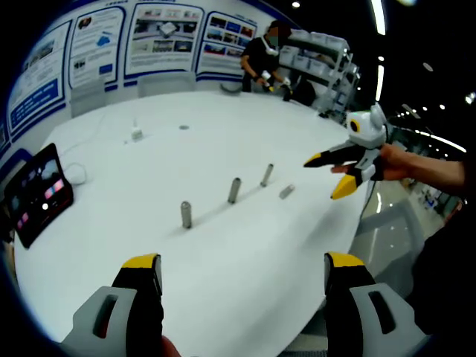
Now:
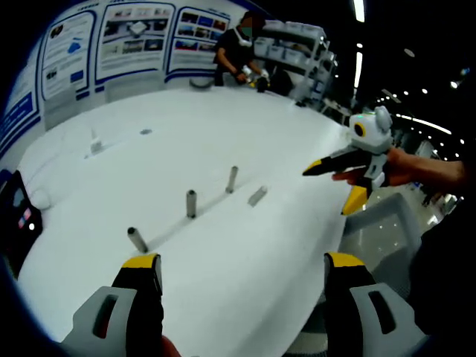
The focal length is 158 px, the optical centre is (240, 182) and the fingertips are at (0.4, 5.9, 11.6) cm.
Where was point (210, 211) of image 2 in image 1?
[247, 200]
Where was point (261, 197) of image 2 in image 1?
[289, 193]
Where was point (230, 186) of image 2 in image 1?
[264, 181]
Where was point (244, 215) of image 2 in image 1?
[274, 207]
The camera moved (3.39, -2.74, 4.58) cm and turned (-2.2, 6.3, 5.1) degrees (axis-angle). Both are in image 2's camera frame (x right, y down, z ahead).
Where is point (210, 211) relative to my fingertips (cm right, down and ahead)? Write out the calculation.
Same point in image 1: (247, 200)
Lens distortion: small
Corrected for the turn = (247, 200) rotated by (2.2, -6.3, -5.1) degrees = (231, 194)
Shift in x = 231 - 210 = 21 px
Pixels from centre = 231 - 240 = -9 px
Depth = (focal length · move right - pixels from centre · move ahead) / shift = (158 · 3.39 - (-9) · 4.58) / 21 = (535.62 - (-41.22)) / 21 = 576.84 / 21 = 27.5 cm
Right of the camera ≈ -5.4 cm
Down from the camera ≈ 5.2 cm
From the fingertips = (right, down, depth) - fingertips = (-5.4, 5.2, 27.5) - (0.4, 5.9, 11.6) = (-5.8, -0.7, 15.9) cm
Between the fingers? no
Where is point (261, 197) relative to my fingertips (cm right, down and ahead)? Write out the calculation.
Same point in image 1: (289, 193)
Lens distortion: small
Corrected for the turn = (289, 193) rotated by (2.2, -6.3, -5.1) degrees = (271, 183)
Shift in y = 183 - 197 = -14 px
Pixels from centre = 183 - 182 = 1 px
Depth = (focal length · move down - pixels from centre · move ahead) / shift = (158 · (-2.74) - 1 · 4.58) / (-14) = (-432.92 - 4.58) / (-14) = -437.5 / (-14) = 31.2 cm
Right of the camera = (x - centre x) · depth / focal length = (261 - 240) · 31.2 / 158 = 4.1 cm
Down from the camera = (y - centre y) · depth / focal length = (197 - 182) · 31.2 / 158 = 3.0 cm
From the fingertips = (right, down, depth) - fingertips = (4.1, 3.0, 31.2) - (0.4, 5.9, 11.6) = (3.7, -2.9, 19.6) cm
Between the fingers? no
